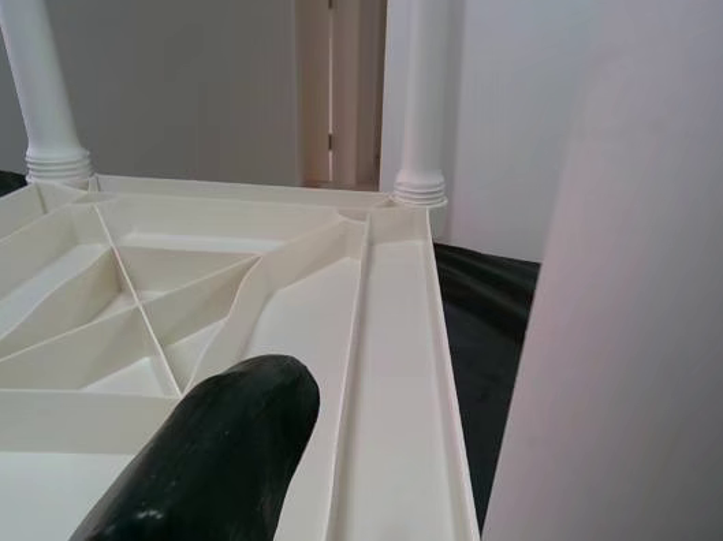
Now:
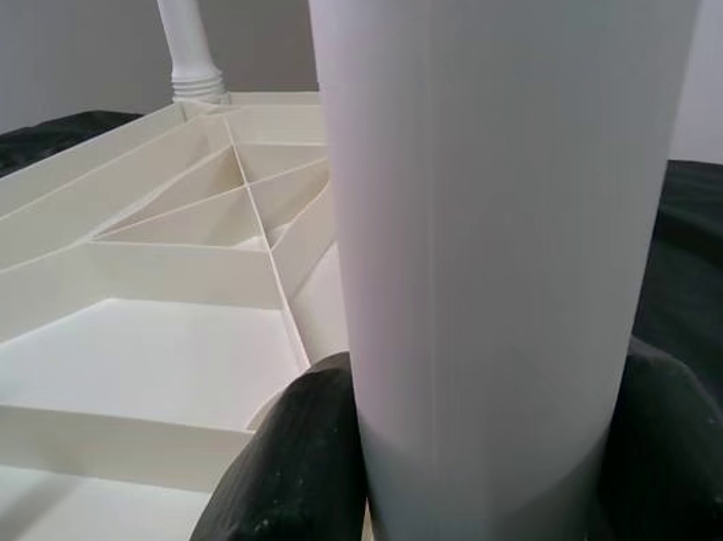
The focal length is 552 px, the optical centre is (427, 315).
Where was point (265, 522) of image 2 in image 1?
on the gripper
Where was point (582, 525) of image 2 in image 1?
on the gripper
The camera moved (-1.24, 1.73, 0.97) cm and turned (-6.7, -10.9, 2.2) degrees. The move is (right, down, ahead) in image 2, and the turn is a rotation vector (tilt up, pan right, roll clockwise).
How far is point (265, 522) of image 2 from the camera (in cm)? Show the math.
Match in image 1: it moves with the camera, so can't triangulate
Depth ≈ 5.6 cm
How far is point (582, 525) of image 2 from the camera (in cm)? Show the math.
Match in image 1: it moves with the camera, so can't triangulate
Depth ≈ 7.5 cm
